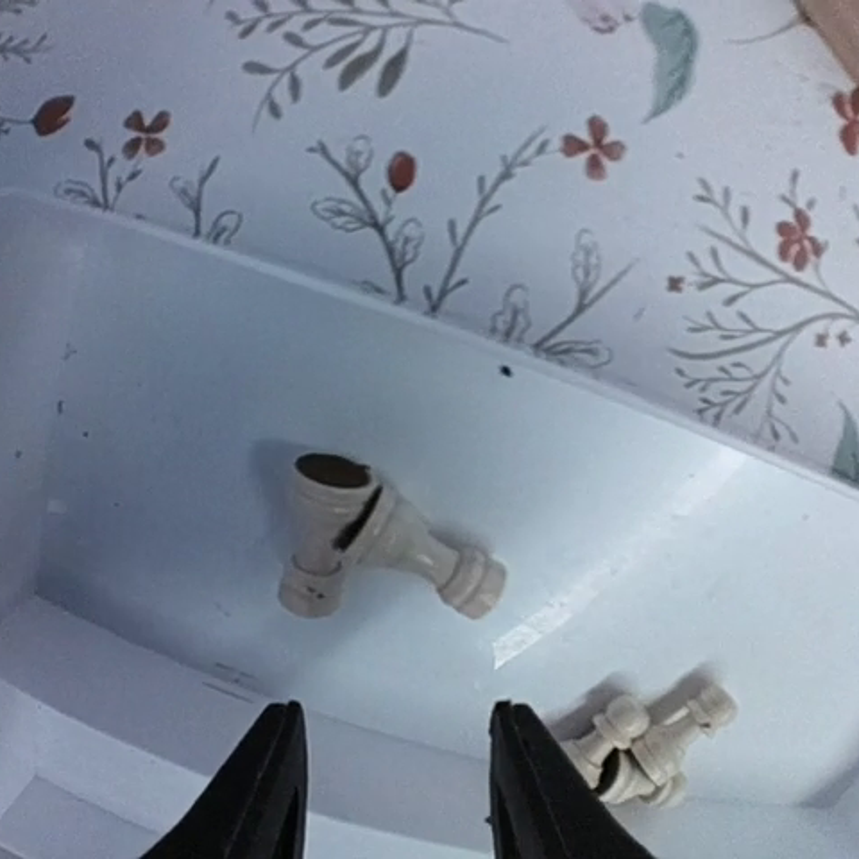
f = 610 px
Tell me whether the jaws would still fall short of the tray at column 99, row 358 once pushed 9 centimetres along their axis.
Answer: no
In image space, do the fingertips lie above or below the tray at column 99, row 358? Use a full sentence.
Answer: In the shot, the fingertips are below the tray at column 99, row 358.
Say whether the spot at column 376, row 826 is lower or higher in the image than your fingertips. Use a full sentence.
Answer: In the image, the spot at column 376, row 826 appears lower than the fingertips.
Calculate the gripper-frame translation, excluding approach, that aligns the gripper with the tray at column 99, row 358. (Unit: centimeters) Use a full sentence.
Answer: You point straight at the tray at column 99, row 358 after moving 6.6 centimetres to the left and 4.7 centimetres up.
